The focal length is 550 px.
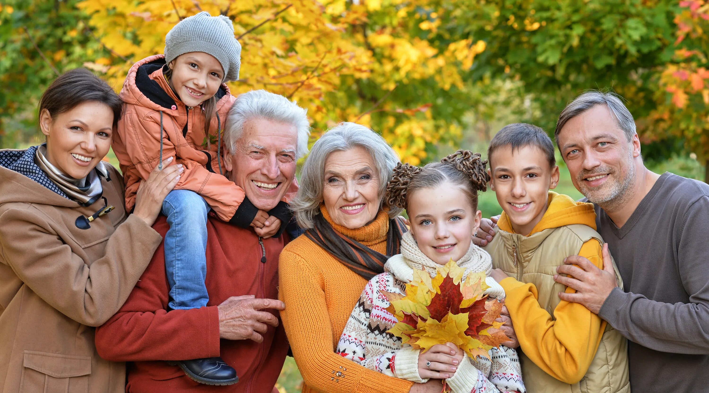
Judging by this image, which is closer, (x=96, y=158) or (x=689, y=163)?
(x=96, y=158)

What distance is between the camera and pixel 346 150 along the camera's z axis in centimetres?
299

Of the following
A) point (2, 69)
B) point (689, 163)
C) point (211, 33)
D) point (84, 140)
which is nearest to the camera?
point (84, 140)

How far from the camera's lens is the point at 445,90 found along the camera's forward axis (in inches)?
283

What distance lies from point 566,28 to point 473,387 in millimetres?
4276

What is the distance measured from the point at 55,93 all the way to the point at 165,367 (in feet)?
4.70

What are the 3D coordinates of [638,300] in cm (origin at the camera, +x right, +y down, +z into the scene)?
(131, 48, 257)

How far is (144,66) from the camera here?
317 centimetres

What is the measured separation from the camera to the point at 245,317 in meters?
2.76

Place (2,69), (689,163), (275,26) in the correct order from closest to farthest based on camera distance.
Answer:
(275,26), (2,69), (689,163)

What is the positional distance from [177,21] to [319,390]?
8.36 feet

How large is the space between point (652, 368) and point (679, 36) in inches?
140

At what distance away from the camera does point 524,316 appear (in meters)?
2.63

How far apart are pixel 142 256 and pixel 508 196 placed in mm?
1851

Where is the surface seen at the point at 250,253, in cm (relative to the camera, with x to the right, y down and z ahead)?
(-58, 32, 306)

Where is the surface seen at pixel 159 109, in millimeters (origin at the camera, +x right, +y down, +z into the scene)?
(-1059, -472, 3014)

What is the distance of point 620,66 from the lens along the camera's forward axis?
5.98 meters

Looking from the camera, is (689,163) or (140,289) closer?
(140,289)

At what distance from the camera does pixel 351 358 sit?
269cm

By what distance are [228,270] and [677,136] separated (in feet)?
19.5

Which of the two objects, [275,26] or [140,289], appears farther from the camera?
[275,26]

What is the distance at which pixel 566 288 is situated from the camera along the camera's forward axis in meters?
2.66

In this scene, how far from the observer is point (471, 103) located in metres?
8.19
